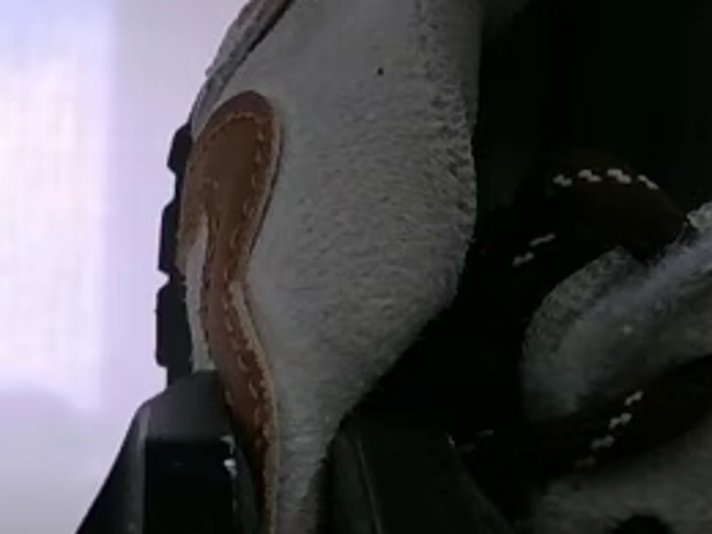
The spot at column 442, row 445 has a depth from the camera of 3.1 inches.
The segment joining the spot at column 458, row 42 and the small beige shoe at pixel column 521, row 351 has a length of 1.0 inches.
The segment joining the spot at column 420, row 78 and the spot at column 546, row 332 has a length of 0.9 inches.
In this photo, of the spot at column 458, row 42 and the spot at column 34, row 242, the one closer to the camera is the spot at column 458, row 42.
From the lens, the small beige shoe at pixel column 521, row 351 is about 3.5 inches away.
